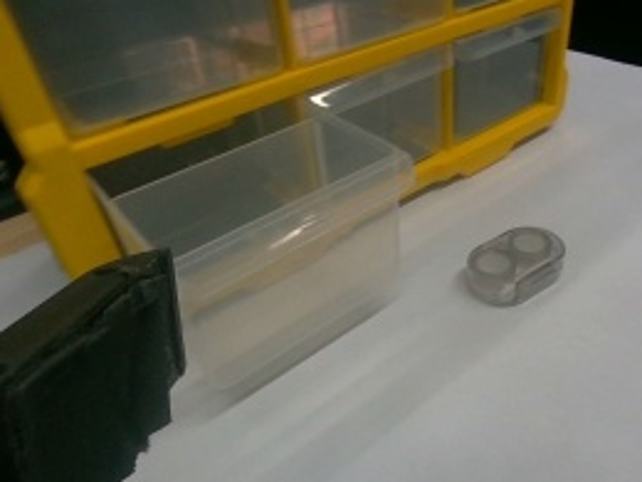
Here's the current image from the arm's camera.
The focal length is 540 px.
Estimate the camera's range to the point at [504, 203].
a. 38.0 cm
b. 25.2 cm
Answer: a.
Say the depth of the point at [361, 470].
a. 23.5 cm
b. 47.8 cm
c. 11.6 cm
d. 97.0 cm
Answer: a.
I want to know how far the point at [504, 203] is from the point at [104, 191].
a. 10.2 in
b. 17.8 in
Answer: a.
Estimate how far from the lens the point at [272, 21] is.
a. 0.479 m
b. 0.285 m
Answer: b.
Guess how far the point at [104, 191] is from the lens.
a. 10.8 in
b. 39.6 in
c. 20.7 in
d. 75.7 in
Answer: a.
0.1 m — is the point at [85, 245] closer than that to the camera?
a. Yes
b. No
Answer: b.
